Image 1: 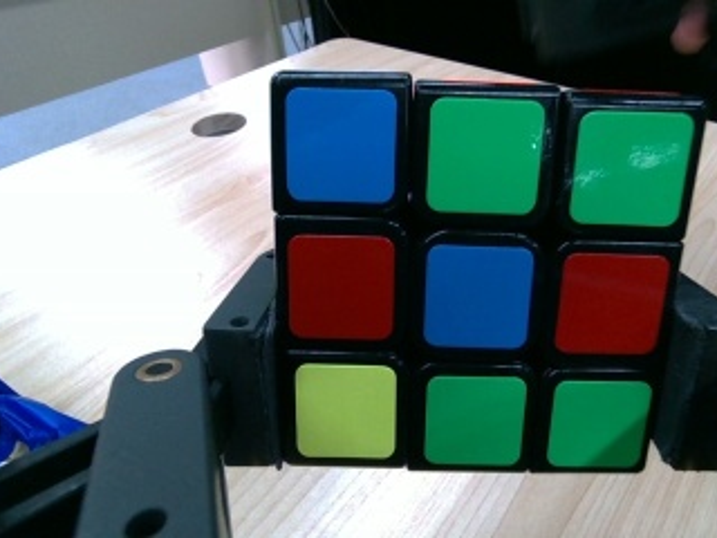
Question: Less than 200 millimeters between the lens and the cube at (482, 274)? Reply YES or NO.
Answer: YES

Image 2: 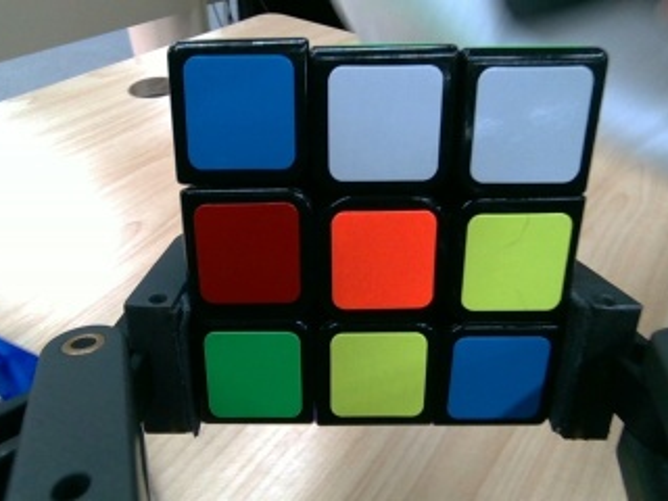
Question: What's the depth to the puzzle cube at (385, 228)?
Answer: 72 millimeters

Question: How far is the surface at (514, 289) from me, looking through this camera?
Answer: 76 millimeters

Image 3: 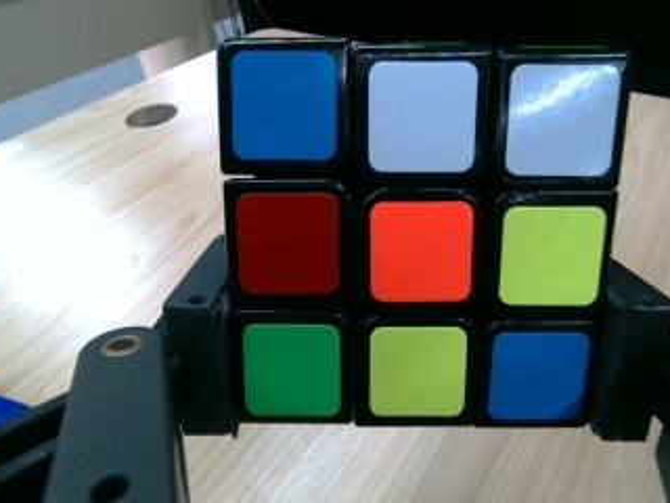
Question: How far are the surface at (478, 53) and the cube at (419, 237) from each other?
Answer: 28 millimeters

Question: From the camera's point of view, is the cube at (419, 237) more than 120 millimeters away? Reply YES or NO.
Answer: NO

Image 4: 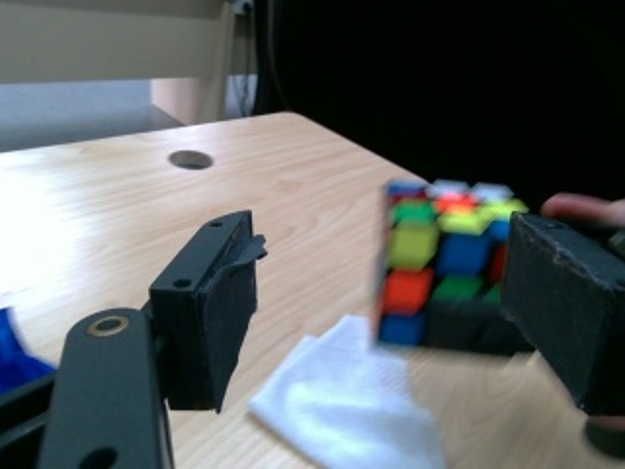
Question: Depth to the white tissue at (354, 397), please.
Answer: 270 millimeters

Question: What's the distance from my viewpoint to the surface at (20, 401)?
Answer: 65 millimeters

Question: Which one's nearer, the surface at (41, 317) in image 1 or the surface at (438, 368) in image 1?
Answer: The surface at (438, 368) in image 1

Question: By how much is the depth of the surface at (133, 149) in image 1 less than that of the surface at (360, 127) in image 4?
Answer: 777 millimeters

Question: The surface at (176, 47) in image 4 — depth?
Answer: 1770 millimeters

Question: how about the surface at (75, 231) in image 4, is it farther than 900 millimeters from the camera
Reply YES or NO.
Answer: NO

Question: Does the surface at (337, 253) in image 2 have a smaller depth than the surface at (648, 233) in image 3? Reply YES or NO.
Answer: YES

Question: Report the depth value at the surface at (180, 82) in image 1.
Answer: 2266 millimeters

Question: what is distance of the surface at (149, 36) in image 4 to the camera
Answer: 1660 millimeters

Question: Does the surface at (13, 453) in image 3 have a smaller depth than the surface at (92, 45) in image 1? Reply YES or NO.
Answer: YES

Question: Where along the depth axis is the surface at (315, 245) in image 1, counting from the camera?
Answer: 75 millimeters

